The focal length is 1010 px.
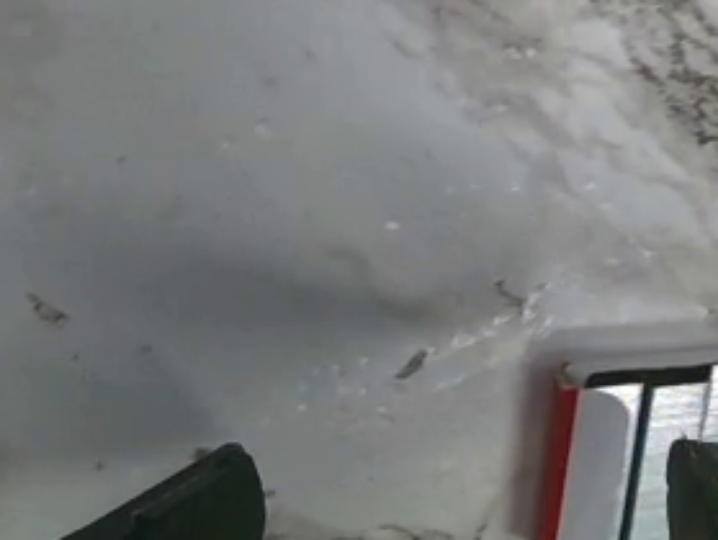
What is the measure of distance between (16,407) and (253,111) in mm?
55

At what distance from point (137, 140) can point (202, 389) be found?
0.129 ft

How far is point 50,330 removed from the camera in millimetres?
150

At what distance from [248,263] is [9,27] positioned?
0.044 metres

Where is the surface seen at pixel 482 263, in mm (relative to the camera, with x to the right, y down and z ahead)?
(20, -1, 163)

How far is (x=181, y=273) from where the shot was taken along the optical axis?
0.499 feet

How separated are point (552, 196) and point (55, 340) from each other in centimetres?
7.8

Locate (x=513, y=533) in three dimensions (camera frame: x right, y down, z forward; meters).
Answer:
(0.029, 0.049, 0.183)

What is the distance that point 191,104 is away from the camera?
144mm

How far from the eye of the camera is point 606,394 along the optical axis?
0.168 meters

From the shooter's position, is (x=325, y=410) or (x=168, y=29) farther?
(x=325, y=410)

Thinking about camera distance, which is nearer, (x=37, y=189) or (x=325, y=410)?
(x=37, y=189)

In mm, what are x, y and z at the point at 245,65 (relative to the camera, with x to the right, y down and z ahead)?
(-15, -28, 144)

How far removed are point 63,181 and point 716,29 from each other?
0.333ft

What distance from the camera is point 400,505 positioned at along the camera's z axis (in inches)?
6.89

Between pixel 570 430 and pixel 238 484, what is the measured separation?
60mm

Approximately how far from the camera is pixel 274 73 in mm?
145

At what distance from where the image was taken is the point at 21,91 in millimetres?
139

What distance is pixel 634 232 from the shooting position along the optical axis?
16.8cm

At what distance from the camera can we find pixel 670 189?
0.546 ft
